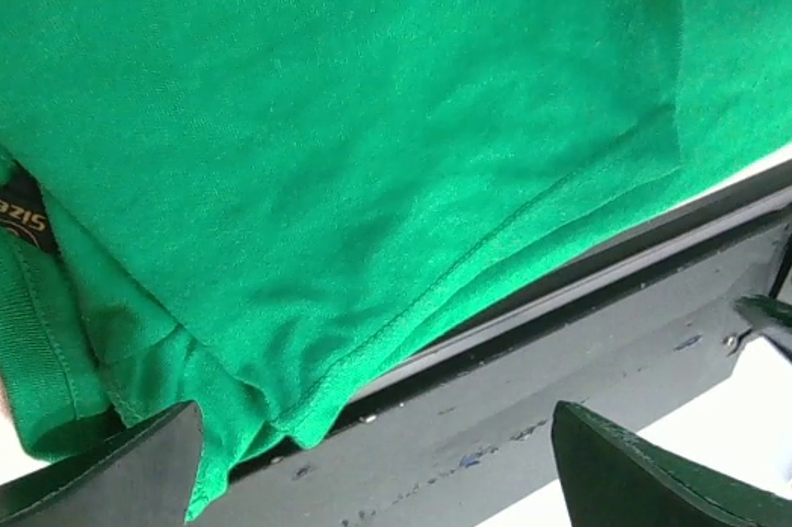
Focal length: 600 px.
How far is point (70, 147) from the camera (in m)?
0.129
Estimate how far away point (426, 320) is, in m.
0.217
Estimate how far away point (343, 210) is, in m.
0.174
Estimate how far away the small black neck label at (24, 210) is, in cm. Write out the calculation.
Real size ≈ 1.2 cm
Edges: (10, 233), (39, 190)
Size in the image = √((39 - 10)² + (233 - 190)²) = 52 px
Distance from the camera = focal length · real size / size in the image = 600 · 1.2 / 52 = 13.8 cm
